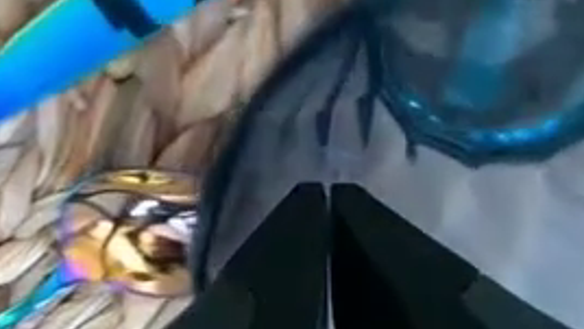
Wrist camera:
What's the z-distance of the point at (x=271, y=175) from the camera? Answer in a sentence.
The camera is 18.9 centimeters from the point at (x=271, y=175).
does the camera sit more than 28 centimeters from the point at (x=92, y=188)
no
Camera-to-point at (x=519, y=160) range? Tell me briefly.
Estimated at 18.7 centimeters.
What's the depth of the point at (x=64, y=38) in this frame? Tell me briefly.
Close to 17.7 centimeters.
From the point at (x=271, y=175), how far is the point at (x=195, y=14)? Tell me briefly.
Straight line: 4.7 centimeters.
How long would a straight line from the point at (x=262, y=81) to the point at (x=519, y=160) be? Answer in a sentence.
The distance is about 7.0 centimeters.
what is distance of the point at (x=262, y=81) to the camera
Tell me briefly.
About 17.8 centimeters from the camera.
Estimate how far from the lens the point at (x=491, y=153) is. Tell me briefly.
18.6 centimeters or so.
